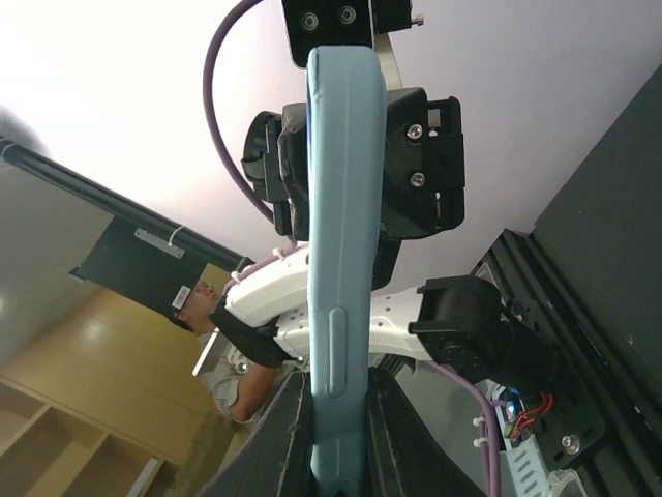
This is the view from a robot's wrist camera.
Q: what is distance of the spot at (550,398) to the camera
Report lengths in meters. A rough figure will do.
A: 0.39 m.
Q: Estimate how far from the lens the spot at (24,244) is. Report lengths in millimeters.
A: 2865 mm.
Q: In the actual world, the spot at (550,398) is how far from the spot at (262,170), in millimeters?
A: 342 mm.
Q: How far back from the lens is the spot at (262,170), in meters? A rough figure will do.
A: 0.29 m.
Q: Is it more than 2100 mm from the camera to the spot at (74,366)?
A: Yes.
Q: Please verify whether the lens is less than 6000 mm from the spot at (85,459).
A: Yes.
